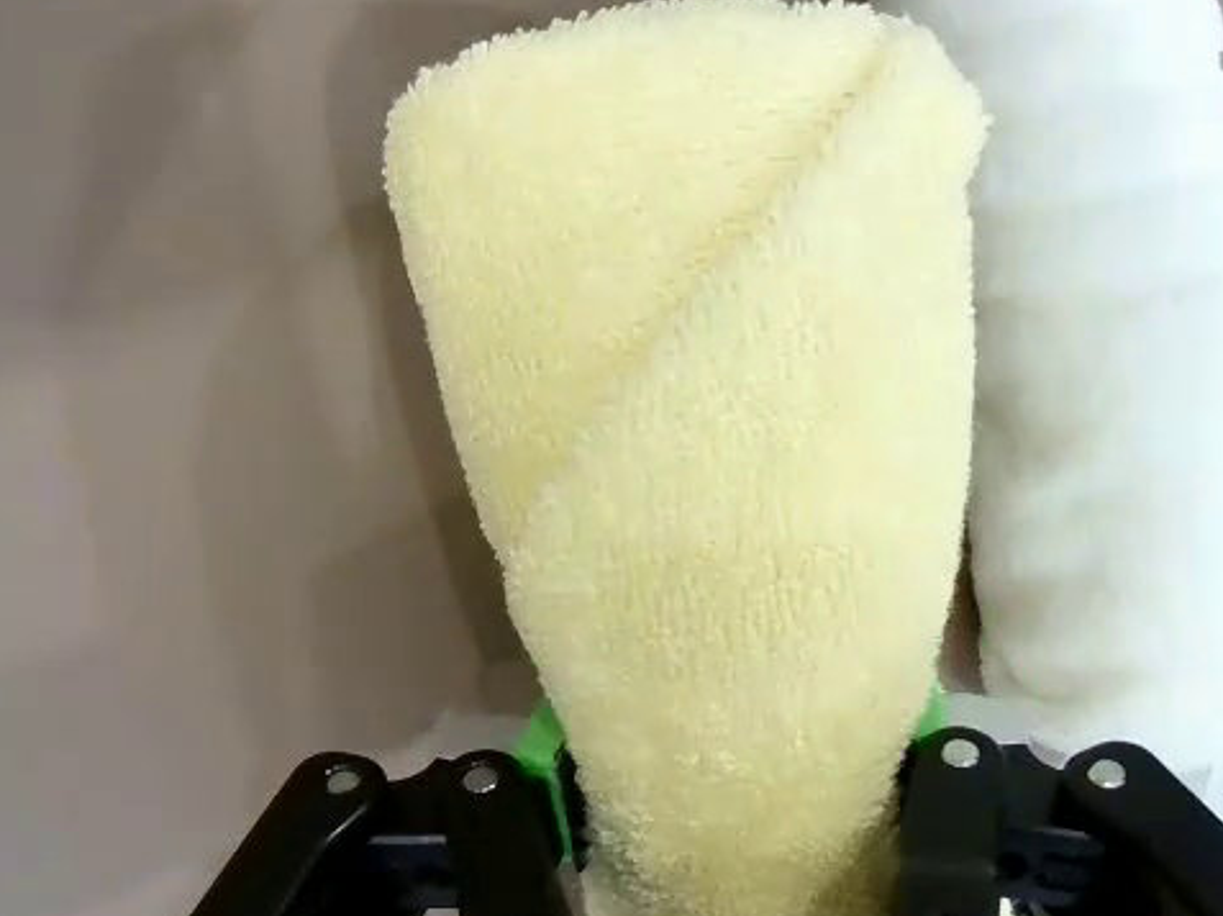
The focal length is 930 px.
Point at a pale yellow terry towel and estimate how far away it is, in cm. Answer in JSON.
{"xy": [680, 214], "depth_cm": 9.3}
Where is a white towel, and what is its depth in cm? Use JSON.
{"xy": [1137, 470], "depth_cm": 18.6}
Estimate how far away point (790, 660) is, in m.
0.100
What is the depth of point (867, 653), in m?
0.102
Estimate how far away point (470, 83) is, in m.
0.093
